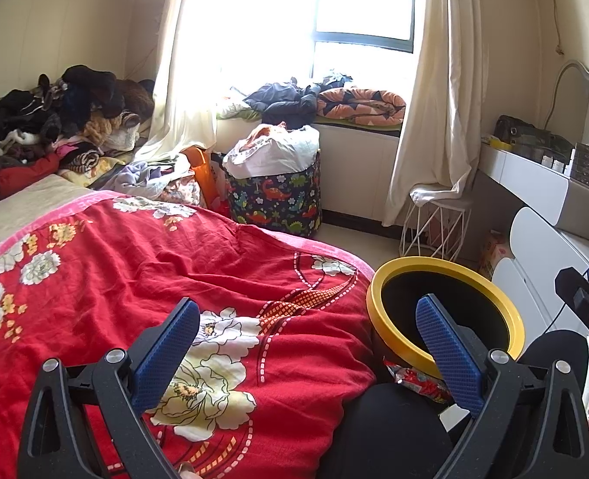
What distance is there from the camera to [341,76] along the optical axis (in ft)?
4.850

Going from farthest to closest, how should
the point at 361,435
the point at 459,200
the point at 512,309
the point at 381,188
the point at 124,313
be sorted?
1. the point at 381,188
2. the point at 459,200
3. the point at 512,309
4. the point at 124,313
5. the point at 361,435

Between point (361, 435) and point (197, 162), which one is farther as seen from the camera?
point (197, 162)

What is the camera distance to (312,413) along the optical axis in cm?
22.0

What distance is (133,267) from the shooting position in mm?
382

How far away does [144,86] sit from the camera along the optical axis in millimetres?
1621

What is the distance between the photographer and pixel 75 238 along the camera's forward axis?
438mm

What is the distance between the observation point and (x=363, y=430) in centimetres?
20.6

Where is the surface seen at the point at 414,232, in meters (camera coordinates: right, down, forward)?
(0.701, -0.039, 1.456)

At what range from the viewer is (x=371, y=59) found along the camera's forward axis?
5.877 feet

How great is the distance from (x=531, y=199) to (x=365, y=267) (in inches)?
25.64

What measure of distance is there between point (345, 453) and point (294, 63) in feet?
8.347

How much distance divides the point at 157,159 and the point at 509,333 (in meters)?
1.787

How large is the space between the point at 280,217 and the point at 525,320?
1176mm

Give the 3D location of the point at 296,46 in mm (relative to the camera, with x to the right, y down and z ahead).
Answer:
(5, -1729, 1941)

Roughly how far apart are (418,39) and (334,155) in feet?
2.889

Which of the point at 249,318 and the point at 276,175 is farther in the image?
the point at 276,175

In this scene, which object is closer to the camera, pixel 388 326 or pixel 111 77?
pixel 388 326

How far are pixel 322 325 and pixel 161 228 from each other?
0.382 meters

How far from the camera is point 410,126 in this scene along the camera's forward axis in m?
1.191

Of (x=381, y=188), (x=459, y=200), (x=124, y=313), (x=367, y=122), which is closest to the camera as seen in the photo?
(x=124, y=313)

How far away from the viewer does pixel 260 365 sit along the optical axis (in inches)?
10.41

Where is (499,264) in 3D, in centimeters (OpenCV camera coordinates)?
(76.8, 10.3, 78.1)
